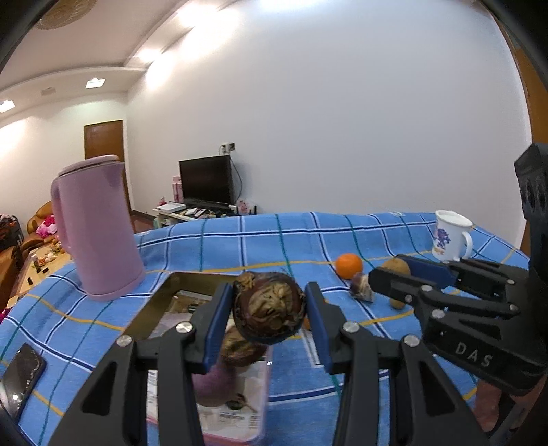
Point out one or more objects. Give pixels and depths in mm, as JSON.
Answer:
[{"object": "dark purple fruit", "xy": [270, 305], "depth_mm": 101}, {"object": "pink jug", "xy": [98, 226], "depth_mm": 240}, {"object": "tin", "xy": [161, 292], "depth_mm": 238}]

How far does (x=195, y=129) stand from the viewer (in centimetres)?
198.3

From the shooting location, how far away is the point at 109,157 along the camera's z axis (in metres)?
0.239

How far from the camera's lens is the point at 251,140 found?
164.4 cm

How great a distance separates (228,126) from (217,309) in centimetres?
196.5

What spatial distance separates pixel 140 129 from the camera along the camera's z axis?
108.19 inches

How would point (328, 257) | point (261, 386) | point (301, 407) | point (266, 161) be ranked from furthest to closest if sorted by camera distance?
point (266, 161) → point (328, 257) → point (261, 386) → point (301, 407)

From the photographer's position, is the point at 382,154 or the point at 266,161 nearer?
the point at 382,154

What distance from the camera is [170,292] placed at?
26.5 cm

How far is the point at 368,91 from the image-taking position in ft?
3.323

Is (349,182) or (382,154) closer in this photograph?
(382,154)

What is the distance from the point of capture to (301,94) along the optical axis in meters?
1.274

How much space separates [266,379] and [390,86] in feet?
5.021

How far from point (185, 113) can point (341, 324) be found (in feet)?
8.567

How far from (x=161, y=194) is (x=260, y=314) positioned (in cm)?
314.9

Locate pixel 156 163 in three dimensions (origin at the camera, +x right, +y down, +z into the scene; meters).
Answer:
(-1.663, -1.053, 2.653)

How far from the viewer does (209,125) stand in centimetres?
186.1

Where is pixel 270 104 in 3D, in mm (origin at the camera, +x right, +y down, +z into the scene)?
(19, -1032, 1433)
